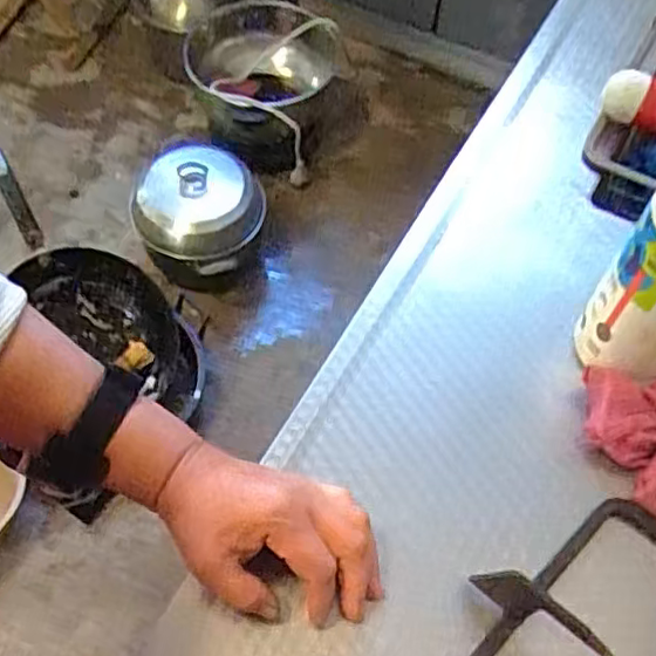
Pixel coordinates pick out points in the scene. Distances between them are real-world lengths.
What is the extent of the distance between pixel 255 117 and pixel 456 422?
4.044ft

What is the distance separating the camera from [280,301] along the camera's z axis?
1.484 metres

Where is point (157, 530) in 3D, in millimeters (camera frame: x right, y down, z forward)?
(-297, 354, 1217)

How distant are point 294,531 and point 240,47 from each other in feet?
5.214

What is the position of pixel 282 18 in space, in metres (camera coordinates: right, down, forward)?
(-0.094, -0.610, 1.659)

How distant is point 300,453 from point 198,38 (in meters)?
1.612

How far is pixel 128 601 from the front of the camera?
115.2cm

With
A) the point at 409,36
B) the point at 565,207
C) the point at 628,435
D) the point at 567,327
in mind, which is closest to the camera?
the point at 628,435

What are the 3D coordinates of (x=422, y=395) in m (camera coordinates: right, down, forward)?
(0.063, 0.048, 0.490)

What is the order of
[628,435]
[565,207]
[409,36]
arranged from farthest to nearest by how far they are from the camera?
[409,36]
[565,207]
[628,435]

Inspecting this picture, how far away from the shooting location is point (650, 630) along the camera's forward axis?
40.6 cm

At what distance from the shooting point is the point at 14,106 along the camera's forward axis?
6.064 feet

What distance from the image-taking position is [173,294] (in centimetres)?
140.3

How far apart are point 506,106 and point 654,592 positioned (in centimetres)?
40.8

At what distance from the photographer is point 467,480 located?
1.497 feet

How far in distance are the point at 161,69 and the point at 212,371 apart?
0.834 meters

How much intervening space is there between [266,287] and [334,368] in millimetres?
1001

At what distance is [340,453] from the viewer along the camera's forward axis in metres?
0.462

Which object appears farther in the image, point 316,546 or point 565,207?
point 565,207

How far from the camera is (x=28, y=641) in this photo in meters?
1.098

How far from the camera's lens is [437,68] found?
186.6 cm

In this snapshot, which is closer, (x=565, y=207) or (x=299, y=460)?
(x=299, y=460)

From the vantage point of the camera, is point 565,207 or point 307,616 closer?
point 307,616
